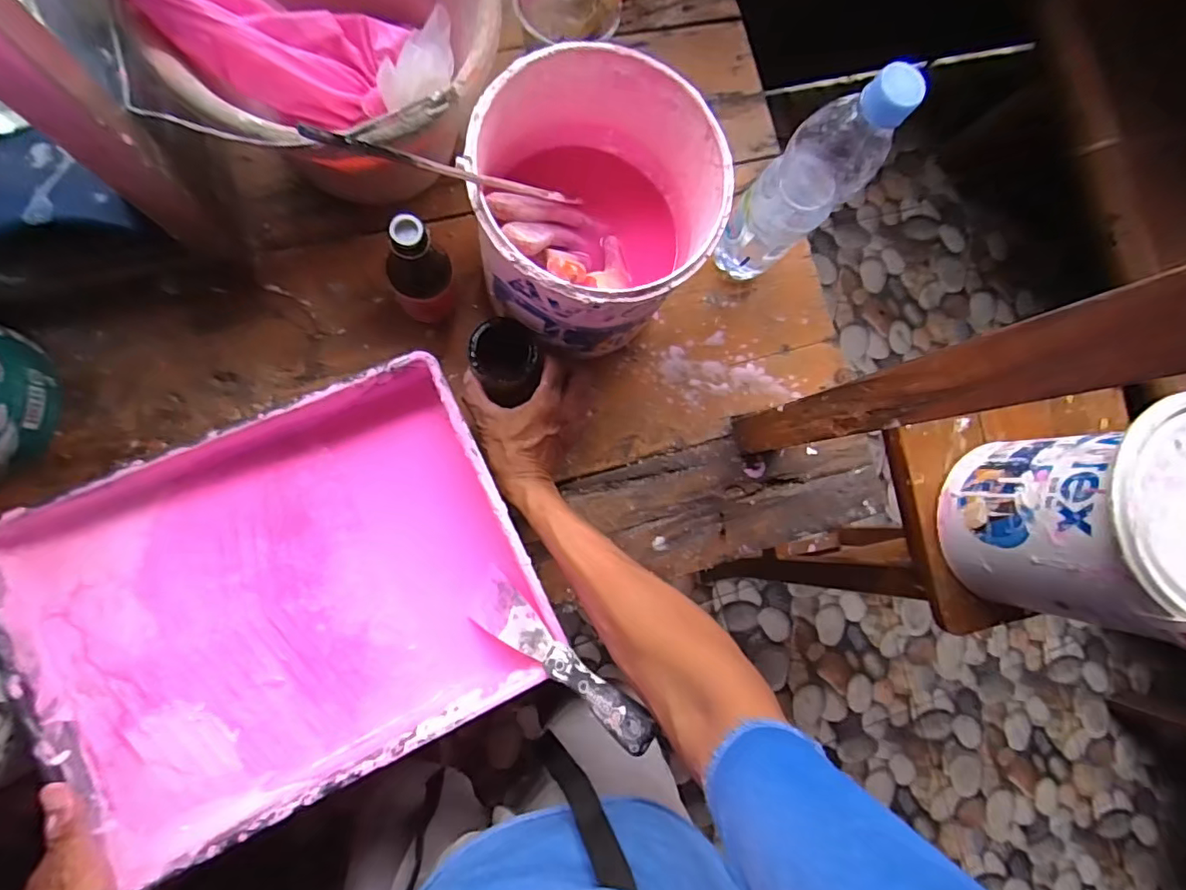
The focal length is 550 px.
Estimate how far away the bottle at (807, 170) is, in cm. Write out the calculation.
Endpoints: (718, 268), (920, 68)
Real size: about 23.5 cm
Size in the image = sqrt((920 - 718)^2 + (268 - 68)^2) = 284 px
Depth = focal length * real size / size in the image = 550 * 23.5 / 284 = 45.5 cm
